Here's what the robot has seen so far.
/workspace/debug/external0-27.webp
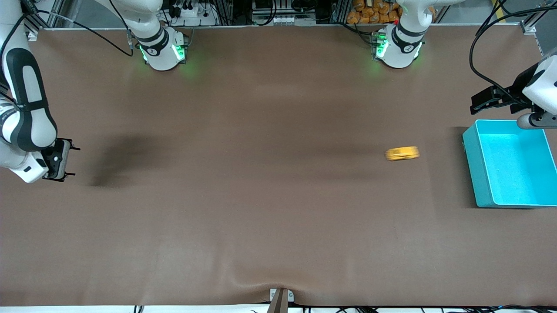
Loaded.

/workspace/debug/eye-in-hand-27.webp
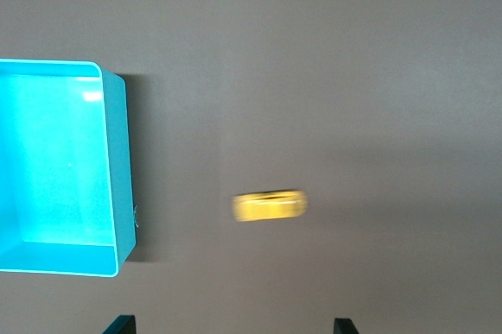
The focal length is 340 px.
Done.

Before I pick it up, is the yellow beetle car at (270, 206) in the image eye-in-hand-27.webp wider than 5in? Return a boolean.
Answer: False
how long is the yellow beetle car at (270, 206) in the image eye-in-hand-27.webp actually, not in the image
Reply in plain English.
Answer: 5.3in.
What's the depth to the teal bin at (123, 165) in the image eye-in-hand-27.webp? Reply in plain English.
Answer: Depth: 21.8in.
